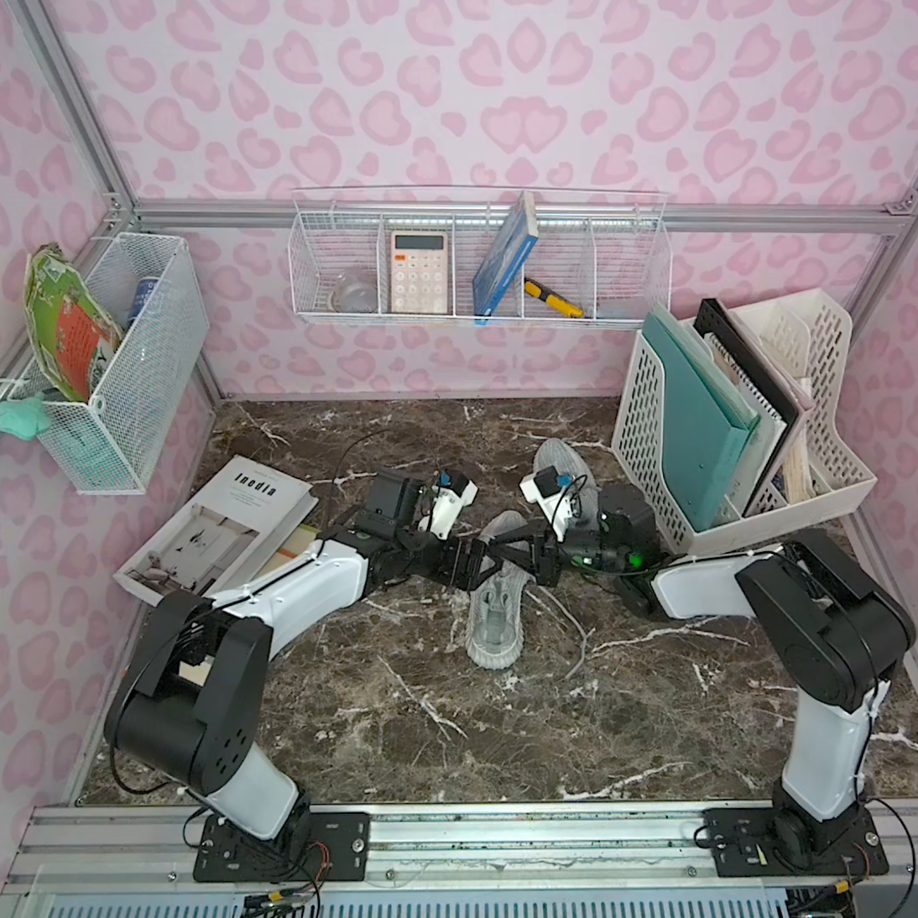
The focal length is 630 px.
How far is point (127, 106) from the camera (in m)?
0.860
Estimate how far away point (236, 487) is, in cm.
105.1
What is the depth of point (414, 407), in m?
1.221
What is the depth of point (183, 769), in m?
0.449
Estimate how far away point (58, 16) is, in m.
0.780
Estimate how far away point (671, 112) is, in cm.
87.7
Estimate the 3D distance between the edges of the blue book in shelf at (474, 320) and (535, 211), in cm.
19.3
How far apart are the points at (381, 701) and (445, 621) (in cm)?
14.4
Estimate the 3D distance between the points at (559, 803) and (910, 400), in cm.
82.3
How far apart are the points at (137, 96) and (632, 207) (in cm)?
71.8
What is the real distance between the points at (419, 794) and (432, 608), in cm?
25.0
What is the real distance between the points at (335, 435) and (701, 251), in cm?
72.4
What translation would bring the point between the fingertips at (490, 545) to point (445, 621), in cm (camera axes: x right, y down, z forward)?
-6.7, 12.3, 6.1
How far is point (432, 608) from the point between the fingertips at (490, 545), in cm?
15.7
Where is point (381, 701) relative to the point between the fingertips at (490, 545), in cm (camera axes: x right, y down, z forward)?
-15.0, 21.3, -1.5
